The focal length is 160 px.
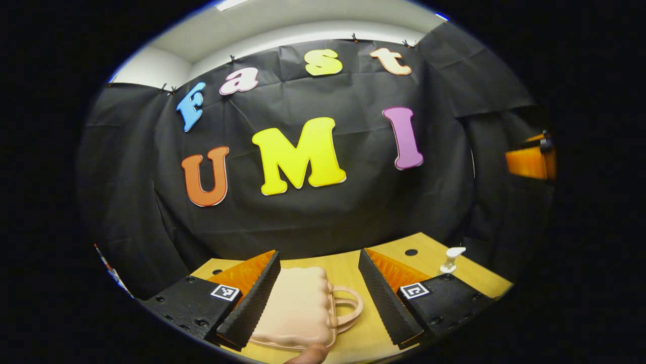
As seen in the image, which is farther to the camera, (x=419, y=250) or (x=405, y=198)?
(x=405, y=198)

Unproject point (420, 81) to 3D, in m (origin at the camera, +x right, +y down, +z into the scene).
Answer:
(0.492, -0.587, 0.526)

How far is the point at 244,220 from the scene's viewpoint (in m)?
0.592

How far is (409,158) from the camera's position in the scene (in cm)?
57.6

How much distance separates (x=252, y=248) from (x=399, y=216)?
659 millimetres

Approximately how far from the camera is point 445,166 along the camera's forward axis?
565 millimetres

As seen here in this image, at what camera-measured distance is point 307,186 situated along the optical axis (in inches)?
22.82

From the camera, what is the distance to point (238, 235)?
1.949 feet

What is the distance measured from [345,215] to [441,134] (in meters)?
0.604

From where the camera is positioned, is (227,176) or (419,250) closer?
(419,250)

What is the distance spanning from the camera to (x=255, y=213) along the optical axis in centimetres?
59.0

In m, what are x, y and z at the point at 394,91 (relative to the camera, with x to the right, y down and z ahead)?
(0.334, -0.481, 0.566)

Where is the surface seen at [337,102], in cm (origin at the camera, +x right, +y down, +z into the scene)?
(6.1, -37.1, 56.9)

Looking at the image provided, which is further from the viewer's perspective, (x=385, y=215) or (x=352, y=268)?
(x=385, y=215)

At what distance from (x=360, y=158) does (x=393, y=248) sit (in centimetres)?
43.9

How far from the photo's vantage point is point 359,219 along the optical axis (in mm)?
601

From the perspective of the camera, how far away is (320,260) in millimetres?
594

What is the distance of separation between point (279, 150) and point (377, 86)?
1.781 ft

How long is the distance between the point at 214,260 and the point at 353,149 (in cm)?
89.3

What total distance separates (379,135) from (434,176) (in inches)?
12.74

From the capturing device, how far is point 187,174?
581 millimetres
